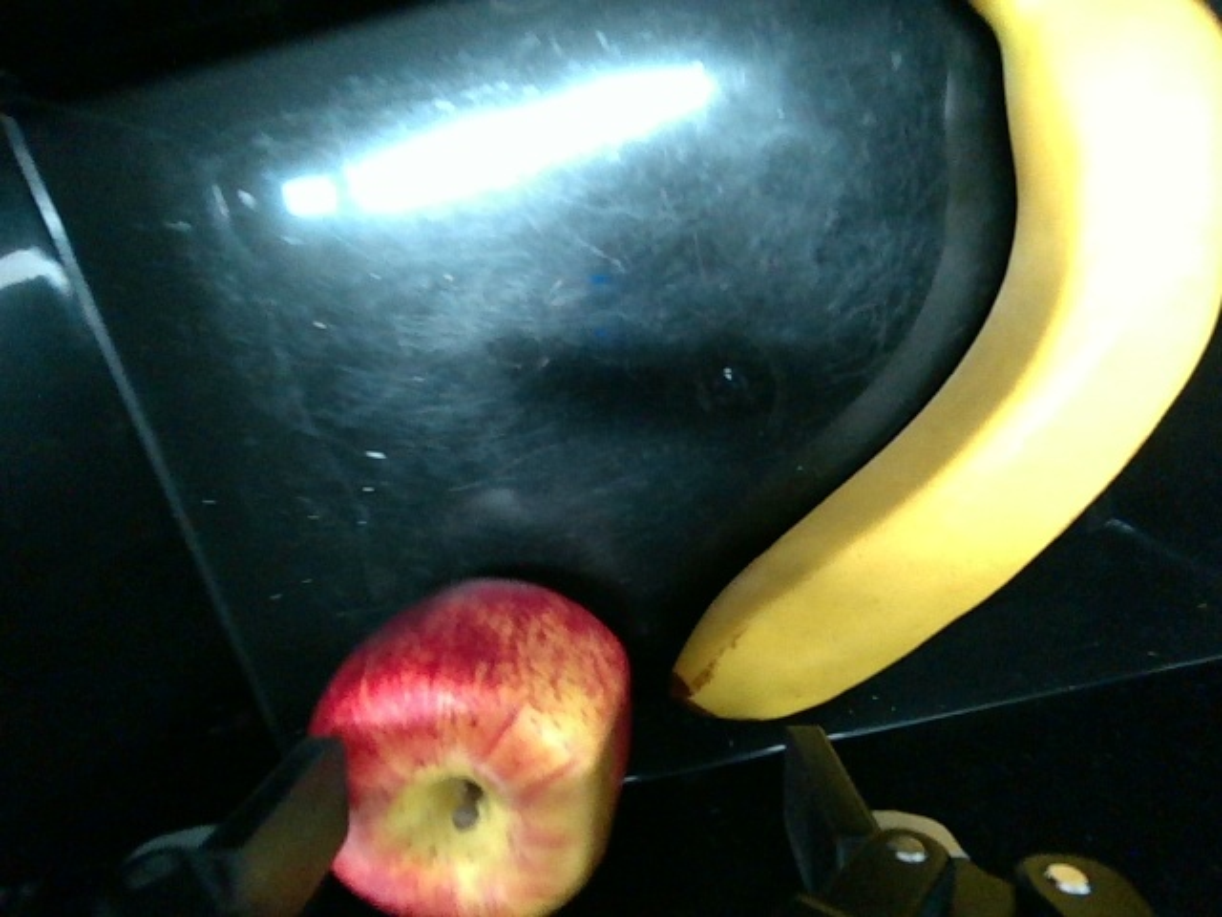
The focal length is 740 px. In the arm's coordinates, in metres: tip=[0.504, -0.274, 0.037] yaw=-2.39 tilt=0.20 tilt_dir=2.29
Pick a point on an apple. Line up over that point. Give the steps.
Apple: pixel (478, 746)
Going straight down, the gripper lands at: (570, 746)
Gap right in the image ≈ -0.017 m
Gap up in the image ≈ 0.013 m
Image right, in the arm's axes = (cos(yaw), sin(yaw)) = (cos(-2.39), sin(-2.39)) = (-0.731, -0.683)
Image up, in the arm's axes = (-sin(yaw), cos(yaw)) = (0.683, -0.731)
Move = gap right × image right + gap up × image up = -0.017 × (-0.731, -0.683) + 0.013 × (0.683, -0.731) = (0.021, 0.002) m
New position = tip + move = (0.504, -0.274) + (0.021, 0.002) = (0.525, -0.272) m
Distance to move = √(0.021² + 0.002²) = 0.021 m
Lined up before moving (within 0.02 m)? 0.021 ≥ 0.02, so no
